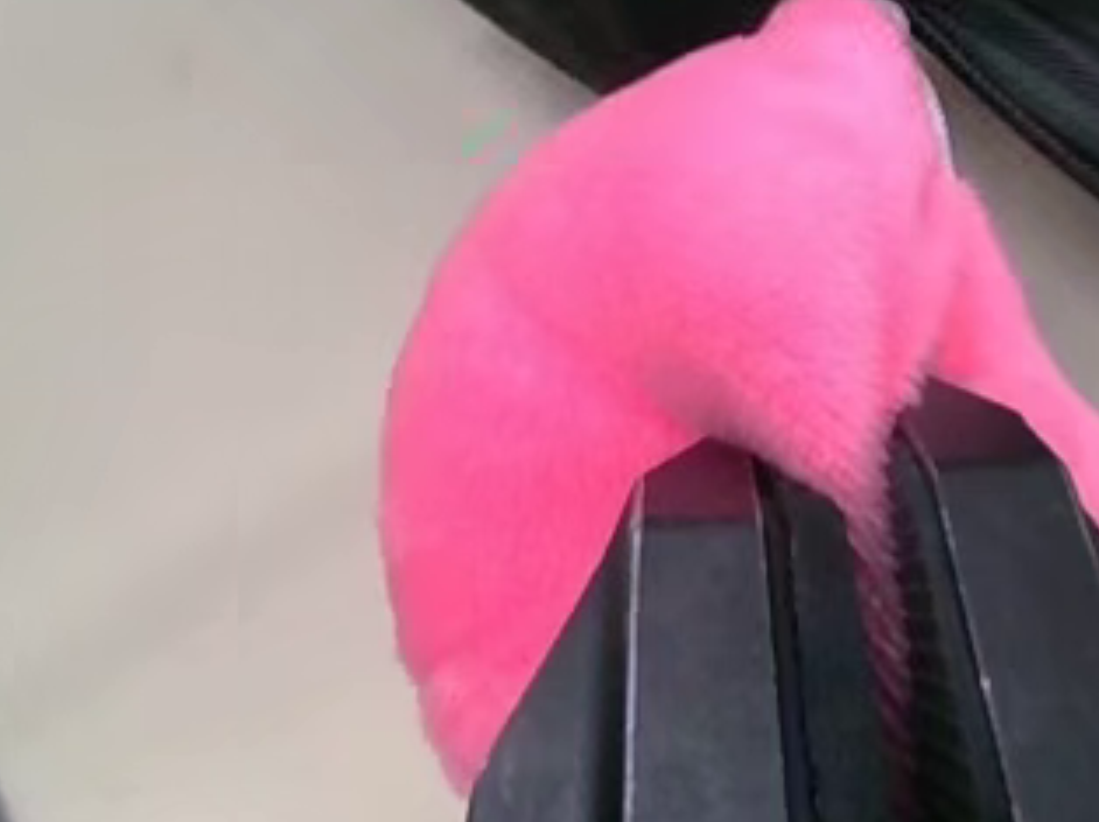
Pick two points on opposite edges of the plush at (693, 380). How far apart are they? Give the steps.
Actual span ~ 4.9 cm
Edges: (386, 434), (1034, 322)
Span in the image = sqrt((1034 - 386)**2 + (434 - 322)**2) = 658 px
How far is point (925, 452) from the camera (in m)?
0.08
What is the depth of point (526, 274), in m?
0.10
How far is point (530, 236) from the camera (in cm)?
10.2
